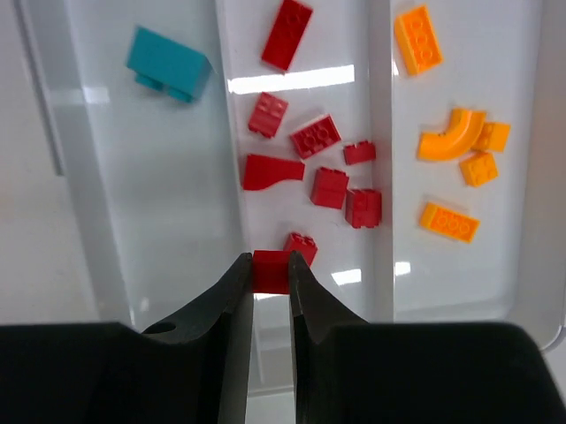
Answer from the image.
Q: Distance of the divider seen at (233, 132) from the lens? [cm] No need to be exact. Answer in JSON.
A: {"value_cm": 19}
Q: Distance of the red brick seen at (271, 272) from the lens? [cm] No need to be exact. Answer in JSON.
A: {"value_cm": 14}
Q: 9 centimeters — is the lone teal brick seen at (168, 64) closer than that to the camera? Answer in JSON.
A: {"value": false}
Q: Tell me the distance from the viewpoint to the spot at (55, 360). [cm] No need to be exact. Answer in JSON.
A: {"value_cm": 3}
